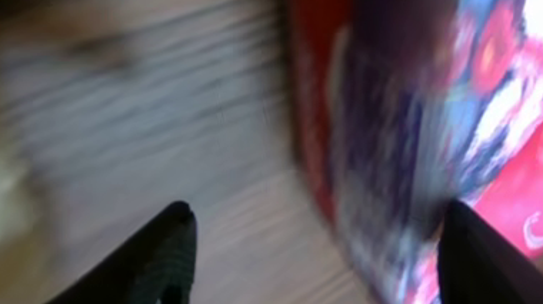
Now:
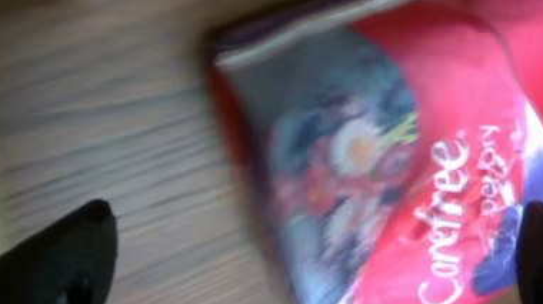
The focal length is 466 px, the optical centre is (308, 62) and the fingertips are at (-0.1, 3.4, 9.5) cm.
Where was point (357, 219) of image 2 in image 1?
[519, 109]
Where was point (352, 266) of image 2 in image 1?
[481, 180]
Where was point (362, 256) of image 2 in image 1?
[495, 168]
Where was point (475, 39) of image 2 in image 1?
out of view
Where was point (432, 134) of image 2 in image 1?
out of view
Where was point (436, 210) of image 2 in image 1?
out of view
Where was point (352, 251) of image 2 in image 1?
[490, 159]
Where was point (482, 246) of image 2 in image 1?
out of view
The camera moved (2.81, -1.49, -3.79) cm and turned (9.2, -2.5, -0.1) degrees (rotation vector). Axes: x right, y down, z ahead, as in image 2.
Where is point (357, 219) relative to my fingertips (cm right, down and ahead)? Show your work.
Same point in image 1: (519, 109)
Lens distortion: small
Corrected for the turn = (519, 109) rotated by (-9.2, 2.5, 0.1) degrees = (551, 189)
Disparity in x = 551 − 357 = 194 px
Pixels from centre = 551 − 308 = 243 px
Depth = (focal length × move right − pixels from centre × move ahead) / disparity = (466 × 2.81 − 243 × (-3.79)) / 194 = (1309.46 − (-920.97)) / 194 = 2230.43 / 194 = 11.5 cm
Right of the camera = (x − centre x) × depth / focal length = (357 − 308) × 11.5 / 466 = 1.2 cm
Down from the camera = (y − centre y) × depth / focal length = (219 − 62) × 11.5 / 466 = 3.9 cm
From the fingertips = (right, down, depth) − fingertips = (1.2, 3.9, 11.5) − (-0.1, 3.4, 9.5) = (1.3, 0.5, 2.0) cm
Between the fingers? no
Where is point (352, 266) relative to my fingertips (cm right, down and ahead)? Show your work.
Same point in image 1: (481, 180)
Lens distortion: small
Corrected for the turn = (481, 180) rotated by (-9.2, 2.5, 0.1) degrees = (515, 267)
Disparity in x = 515 − 352 = 163 px
Pixels from centre = 515 − 308 = 207 px
Depth = (focal length × move right − pixels from centre × move ahead) / disparity = (466 × 2.81 − 207 × (-3.79)) / 163 = (1309.46 − (-784.53)) / 163 = 2093.99 / 163 = 12.8 cm
Right of the camera = (x − centre x) × depth / focal length = (352 − 308) × 12.8 / 466 = 1.2 cm
Down from the camera = (y − centre y) × depth / focal length = (266 − 62) × 12.8 / 466 = 5.6 cm
From the fingertips = (right, down, depth) − fingertips = (1.2, 5.6, 12.8) − (-0.1, 3.4, 9.5) = (1.3, 2.2, 3.3) cm
Between the fingers? no
